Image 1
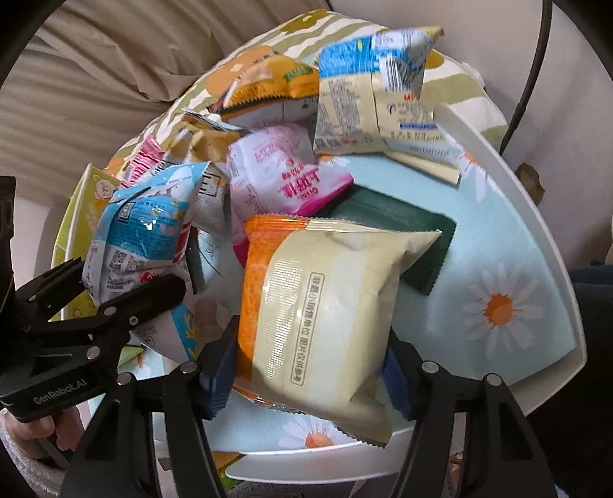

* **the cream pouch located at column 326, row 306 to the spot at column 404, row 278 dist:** 7.0 cm
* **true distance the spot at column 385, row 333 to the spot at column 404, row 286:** 5.3 cm
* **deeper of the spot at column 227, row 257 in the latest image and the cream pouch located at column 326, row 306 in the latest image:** the spot at column 227, row 257 in the latest image
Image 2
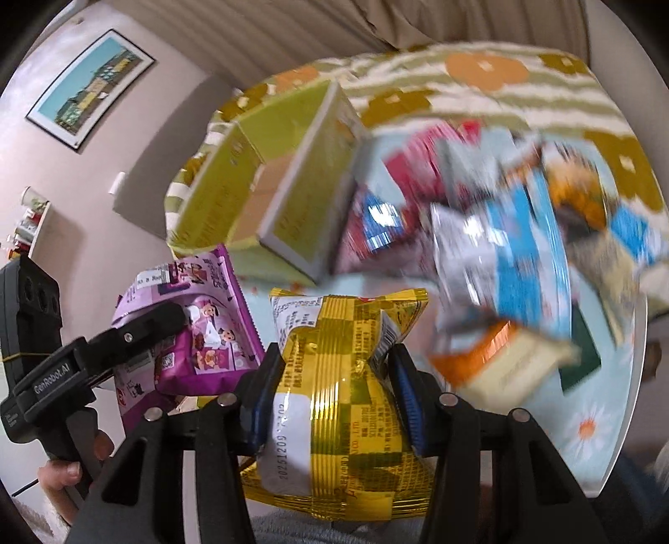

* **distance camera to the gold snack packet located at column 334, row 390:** 8.6 cm
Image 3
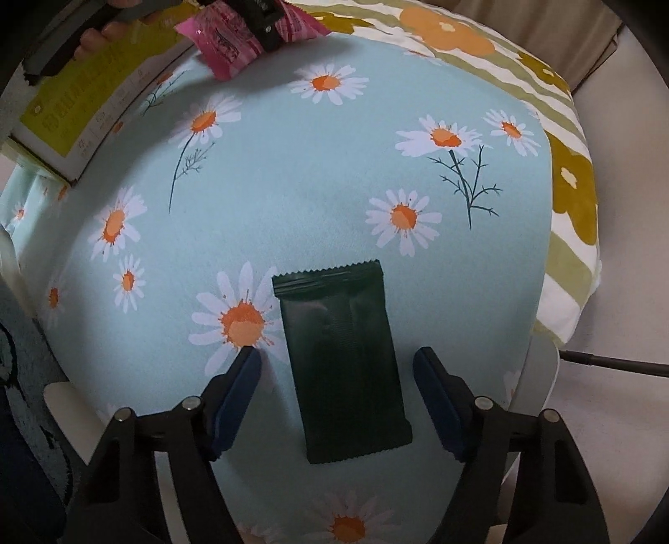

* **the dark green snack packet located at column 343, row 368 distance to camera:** 10.8 cm
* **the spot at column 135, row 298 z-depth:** 11.7 cm
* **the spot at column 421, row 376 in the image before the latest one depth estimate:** 8.8 cm
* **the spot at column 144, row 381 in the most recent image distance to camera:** 10.8 cm
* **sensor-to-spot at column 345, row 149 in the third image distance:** 13.2 cm
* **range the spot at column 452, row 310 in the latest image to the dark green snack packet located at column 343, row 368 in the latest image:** 5.8 cm
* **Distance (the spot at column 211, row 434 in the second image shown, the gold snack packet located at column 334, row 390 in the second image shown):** 4.5 cm
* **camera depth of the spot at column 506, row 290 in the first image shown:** 9.7 cm
